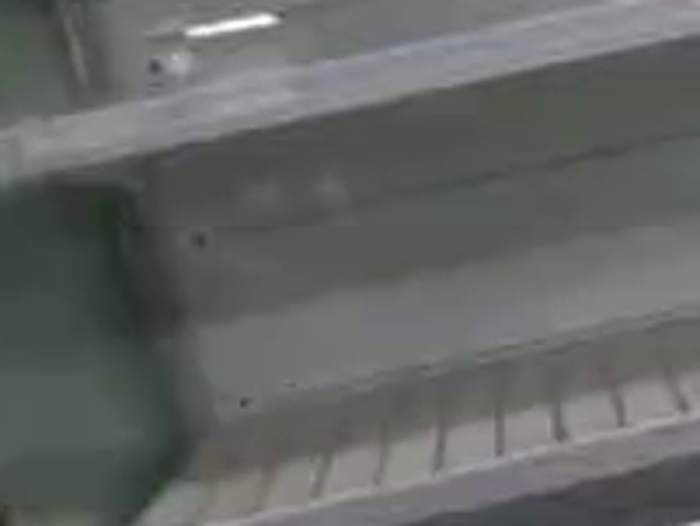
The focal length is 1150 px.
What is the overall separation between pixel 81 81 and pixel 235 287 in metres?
0.27

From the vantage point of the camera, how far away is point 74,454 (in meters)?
1.16

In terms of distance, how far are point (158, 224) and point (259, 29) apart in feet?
0.82

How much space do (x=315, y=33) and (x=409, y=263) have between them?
0.28m

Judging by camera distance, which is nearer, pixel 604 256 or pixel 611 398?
pixel 611 398

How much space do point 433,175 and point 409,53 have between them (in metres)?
0.41

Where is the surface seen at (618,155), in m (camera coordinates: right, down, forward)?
(0.313, -0.130, 1.343)

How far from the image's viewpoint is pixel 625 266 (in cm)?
136.2

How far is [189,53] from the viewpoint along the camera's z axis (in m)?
1.41

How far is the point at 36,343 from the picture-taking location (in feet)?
3.78

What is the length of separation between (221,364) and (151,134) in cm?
46.6

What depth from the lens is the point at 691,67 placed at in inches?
51.90

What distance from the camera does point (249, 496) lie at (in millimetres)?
1152

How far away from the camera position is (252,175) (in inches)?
55.12

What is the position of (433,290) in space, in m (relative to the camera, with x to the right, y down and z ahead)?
(0.102, 0.033, 1.394)

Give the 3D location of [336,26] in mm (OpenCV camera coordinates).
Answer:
(-7, -266, 1383)

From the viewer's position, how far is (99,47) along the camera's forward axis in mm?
1411

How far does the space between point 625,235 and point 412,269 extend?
0.26 metres

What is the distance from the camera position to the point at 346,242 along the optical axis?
1398mm
